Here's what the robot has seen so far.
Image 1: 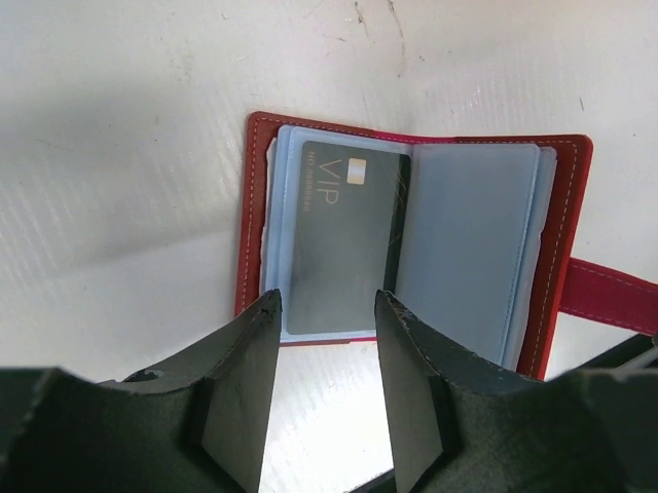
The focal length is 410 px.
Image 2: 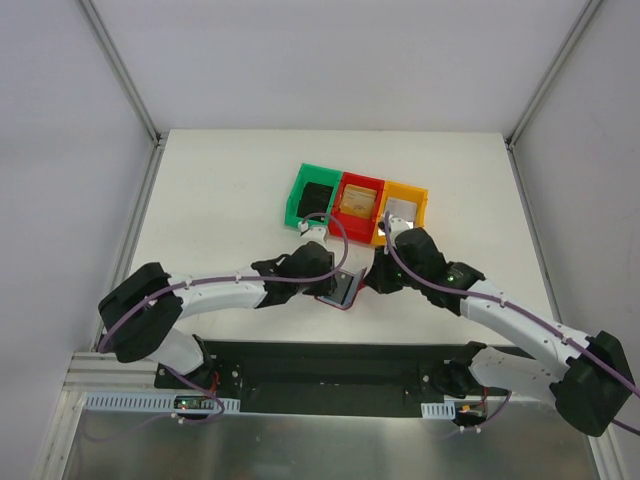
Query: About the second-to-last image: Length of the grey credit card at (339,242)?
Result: 84 millimeters.
